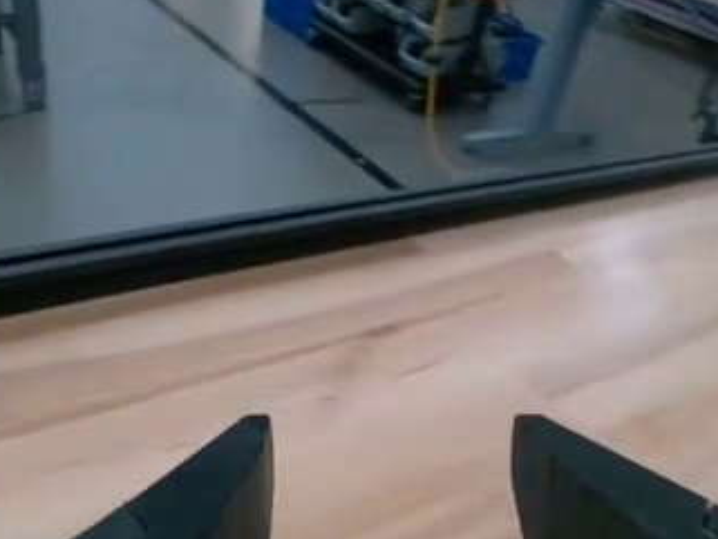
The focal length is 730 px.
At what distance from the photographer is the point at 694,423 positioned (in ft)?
1.018

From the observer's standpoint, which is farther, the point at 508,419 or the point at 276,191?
the point at 276,191

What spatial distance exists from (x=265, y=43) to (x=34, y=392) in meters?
3.432

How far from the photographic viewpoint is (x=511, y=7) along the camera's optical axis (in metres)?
3.417

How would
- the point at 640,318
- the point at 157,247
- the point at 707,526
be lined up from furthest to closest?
the point at 640,318
the point at 157,247
the point at 707,526

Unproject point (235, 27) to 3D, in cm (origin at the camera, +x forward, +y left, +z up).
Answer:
(361.8, 60.5, 117.6)

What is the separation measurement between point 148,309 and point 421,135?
262.4 cm

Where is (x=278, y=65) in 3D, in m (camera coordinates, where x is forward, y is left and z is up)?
(3.277, 0.360, 0.897)

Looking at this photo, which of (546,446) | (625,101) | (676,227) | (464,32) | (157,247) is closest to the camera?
(546,446)

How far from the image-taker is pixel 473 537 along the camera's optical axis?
0.237 metres

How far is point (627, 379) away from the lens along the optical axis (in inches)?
12.96

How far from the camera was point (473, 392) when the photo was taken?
0.302 m

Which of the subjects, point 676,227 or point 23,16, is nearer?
point 676,227

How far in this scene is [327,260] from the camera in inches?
14.61

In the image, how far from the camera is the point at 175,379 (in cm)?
27.6

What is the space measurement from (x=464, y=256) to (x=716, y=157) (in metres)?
0.288

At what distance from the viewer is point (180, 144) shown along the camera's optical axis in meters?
2.404

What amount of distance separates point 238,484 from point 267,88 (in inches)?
119.64

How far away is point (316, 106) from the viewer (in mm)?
2926

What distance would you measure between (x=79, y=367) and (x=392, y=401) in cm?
12.3

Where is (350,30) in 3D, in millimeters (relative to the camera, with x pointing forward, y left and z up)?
(3350, 44, 1072)

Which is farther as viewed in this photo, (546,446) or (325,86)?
(325,86)

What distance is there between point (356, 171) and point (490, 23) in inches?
45.68
